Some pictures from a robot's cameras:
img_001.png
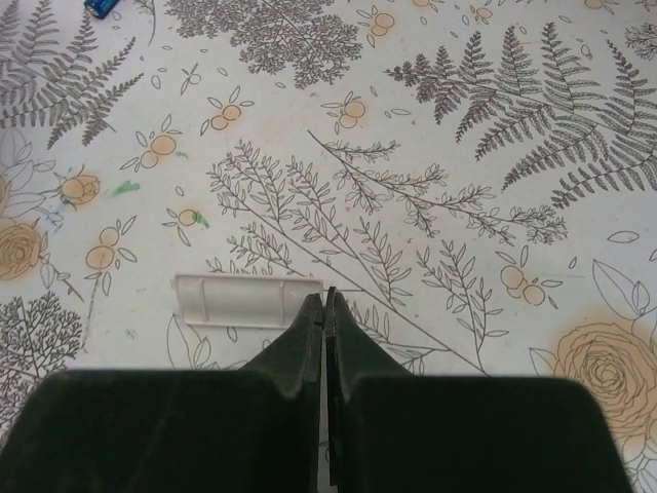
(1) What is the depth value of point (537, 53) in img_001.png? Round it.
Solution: 20 cm
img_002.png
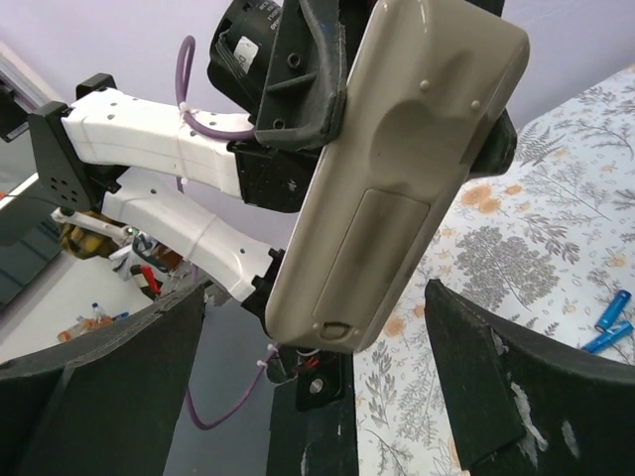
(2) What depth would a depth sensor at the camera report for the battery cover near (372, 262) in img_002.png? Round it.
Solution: 14 cm
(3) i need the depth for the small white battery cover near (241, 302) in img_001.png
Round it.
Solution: 16 cm
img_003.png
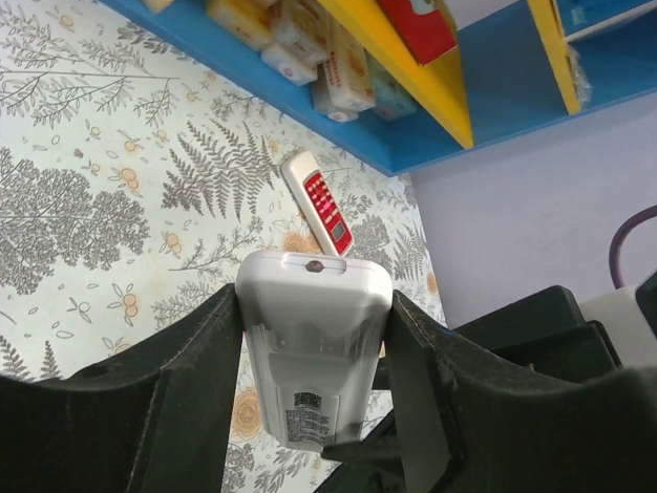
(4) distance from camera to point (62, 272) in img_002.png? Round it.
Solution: 236 cm
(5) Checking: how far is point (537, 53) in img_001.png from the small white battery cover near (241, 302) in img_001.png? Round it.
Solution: 19 cm
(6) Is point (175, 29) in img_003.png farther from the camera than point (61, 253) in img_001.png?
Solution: yep
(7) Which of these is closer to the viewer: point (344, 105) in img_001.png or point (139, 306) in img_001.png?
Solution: point (139, 306) in img_001.png
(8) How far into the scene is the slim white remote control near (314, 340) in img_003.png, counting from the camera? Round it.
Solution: 13 cm
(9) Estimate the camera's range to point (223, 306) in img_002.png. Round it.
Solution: 82 cm
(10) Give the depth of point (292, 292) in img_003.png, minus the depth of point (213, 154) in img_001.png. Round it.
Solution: -7 cm
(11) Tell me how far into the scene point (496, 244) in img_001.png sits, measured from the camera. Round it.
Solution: 17 cm
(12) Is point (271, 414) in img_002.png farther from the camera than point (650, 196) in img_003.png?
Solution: nope
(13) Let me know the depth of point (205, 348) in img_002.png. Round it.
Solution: 73 cm
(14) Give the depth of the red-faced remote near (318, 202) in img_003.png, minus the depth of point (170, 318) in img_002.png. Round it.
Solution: 36 cm
